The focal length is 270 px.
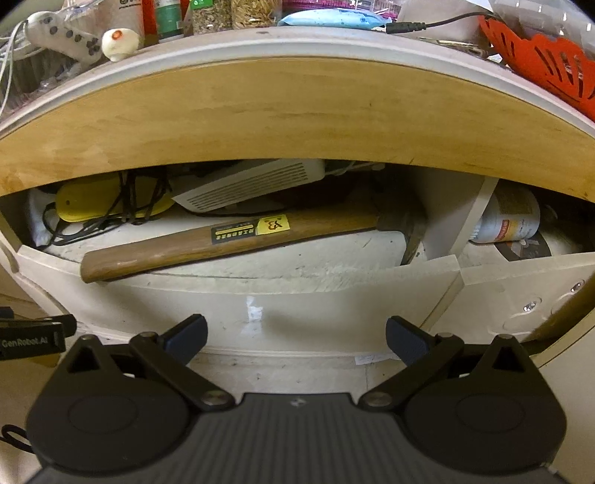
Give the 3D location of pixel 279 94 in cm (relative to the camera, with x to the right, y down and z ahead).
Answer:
(-0.6, -6.6, 10.3)

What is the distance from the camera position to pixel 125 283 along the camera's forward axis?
0.740 feet

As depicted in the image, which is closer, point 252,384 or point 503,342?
point 503,342

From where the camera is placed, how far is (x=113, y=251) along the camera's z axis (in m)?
0.223

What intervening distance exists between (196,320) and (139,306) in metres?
0.187

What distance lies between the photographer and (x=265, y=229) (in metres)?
0.233

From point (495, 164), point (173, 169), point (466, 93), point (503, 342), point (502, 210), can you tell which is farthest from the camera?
point (173, 169)

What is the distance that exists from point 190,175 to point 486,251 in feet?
1.047

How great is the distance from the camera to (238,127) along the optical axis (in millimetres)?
116

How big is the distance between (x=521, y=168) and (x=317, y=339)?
9.84 inches

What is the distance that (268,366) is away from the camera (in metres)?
0.374

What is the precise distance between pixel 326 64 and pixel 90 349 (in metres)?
0.133

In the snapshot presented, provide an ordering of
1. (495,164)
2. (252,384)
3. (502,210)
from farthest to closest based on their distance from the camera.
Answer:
1. (252,384)
2. (502,210)
3. (495,164)

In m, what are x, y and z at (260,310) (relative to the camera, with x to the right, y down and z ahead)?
(-0.030, 0.053, 0.242)

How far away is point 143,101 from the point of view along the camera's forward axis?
0.102 metres

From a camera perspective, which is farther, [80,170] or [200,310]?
[200,310]

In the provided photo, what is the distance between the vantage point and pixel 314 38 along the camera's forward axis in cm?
9.0

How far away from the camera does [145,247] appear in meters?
0.225

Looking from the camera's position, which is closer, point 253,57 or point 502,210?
point 253,57

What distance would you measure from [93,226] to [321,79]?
289 mm

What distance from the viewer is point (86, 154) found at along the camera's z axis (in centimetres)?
12.2

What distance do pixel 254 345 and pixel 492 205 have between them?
0.297 m

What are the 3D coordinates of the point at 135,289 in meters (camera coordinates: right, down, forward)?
(-0.151, 0.037, 0.230)
